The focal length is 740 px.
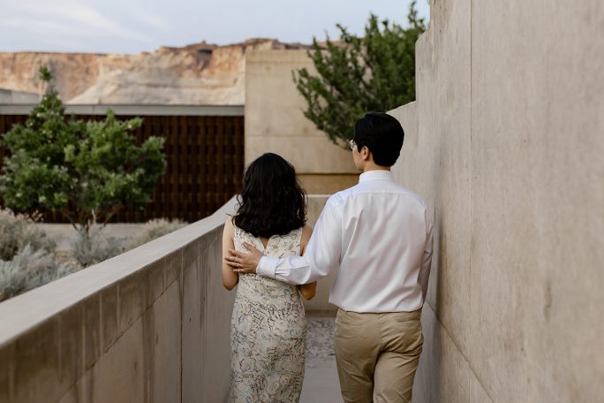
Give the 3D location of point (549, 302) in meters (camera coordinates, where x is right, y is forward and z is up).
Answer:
(0.66, 1.94, -0.27)

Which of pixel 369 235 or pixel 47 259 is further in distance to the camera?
pixel 47 259

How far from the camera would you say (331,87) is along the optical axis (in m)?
20.2

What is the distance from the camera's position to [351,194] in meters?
3.64

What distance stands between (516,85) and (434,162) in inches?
75.4

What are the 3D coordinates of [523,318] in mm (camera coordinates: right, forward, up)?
(669, 2214, -355)

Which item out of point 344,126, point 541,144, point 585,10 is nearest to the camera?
point 585,10

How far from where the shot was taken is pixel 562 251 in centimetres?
183

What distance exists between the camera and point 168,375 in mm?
3702

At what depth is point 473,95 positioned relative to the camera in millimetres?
2976

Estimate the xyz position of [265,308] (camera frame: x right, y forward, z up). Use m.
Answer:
(-0.19, 4.06, -0.58)

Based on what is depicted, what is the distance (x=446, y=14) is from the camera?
372 centimetres

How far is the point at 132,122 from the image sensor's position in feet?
51.7

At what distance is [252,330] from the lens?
4075mm

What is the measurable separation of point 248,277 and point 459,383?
130 cm

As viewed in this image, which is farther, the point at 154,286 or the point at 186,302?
the point at 186,302

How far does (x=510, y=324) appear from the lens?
237 centimetres

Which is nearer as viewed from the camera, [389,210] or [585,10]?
[585,10]

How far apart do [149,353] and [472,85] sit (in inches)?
69.0

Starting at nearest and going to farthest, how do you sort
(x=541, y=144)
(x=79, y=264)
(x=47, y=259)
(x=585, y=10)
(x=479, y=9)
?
(x=585, y=10) < (x=541, y=144) < (x=479, y=9) < (x=47, y=259) < (x=79, y=264)

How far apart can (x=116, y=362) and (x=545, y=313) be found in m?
1.43

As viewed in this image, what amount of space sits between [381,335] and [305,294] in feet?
2.00

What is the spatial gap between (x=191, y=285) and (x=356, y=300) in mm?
1209
